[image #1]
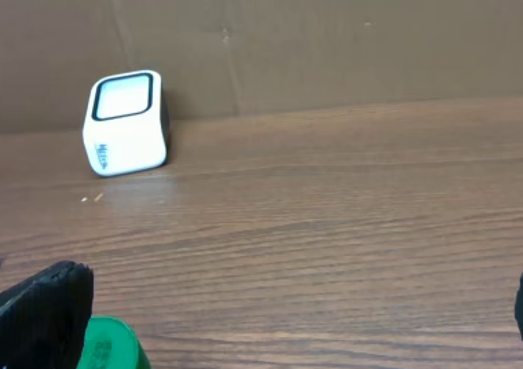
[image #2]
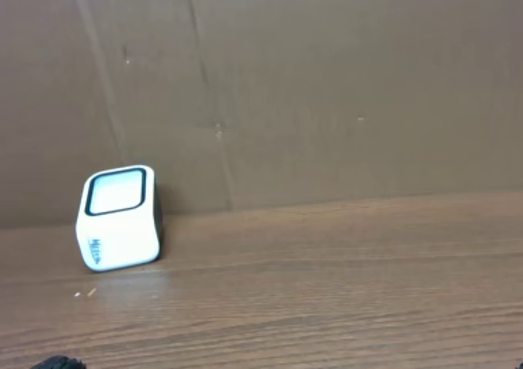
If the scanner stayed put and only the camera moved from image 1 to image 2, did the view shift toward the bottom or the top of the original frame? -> the top
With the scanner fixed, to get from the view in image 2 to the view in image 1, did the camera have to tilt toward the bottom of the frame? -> yes
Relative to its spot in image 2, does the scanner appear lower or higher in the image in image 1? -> higher
